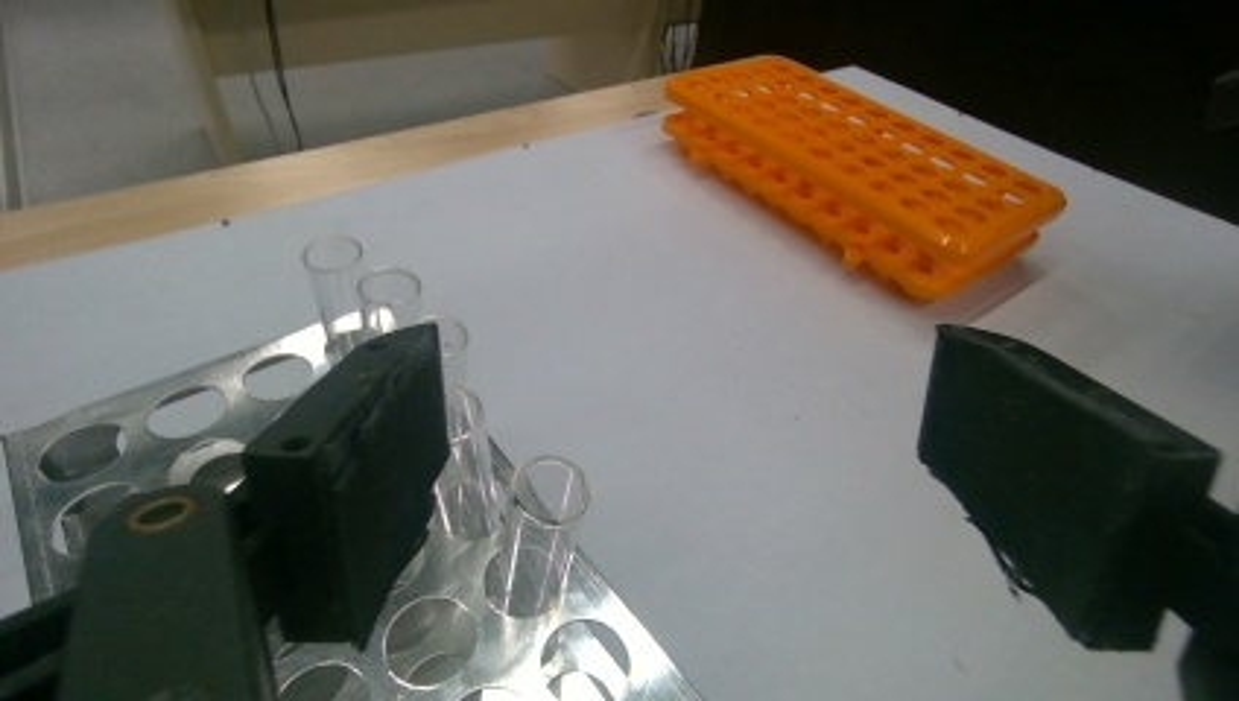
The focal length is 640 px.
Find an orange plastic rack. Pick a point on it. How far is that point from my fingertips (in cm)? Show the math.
Where the fingertips would meet: pixel (675, 362), depth ~ 11.2 cm
Orange plastic rack: pixel (927, 211), depth ~ 34.3 cm
Ahead = object depth - fingertip depth = 34.3 - 11.2 = 23.1 cm
Right of the fingertips ~ 15.8 cm
Down from the fingertips ~ -7.8 cm
Distance = sqrt(ahead**2 + right**2 + down**2) = sqrt(23.1**2 + 15.8**2 + (-7.8)**2) = 29.1 cm
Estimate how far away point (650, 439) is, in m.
0.273
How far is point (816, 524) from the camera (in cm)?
25.0
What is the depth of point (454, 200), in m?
0.395
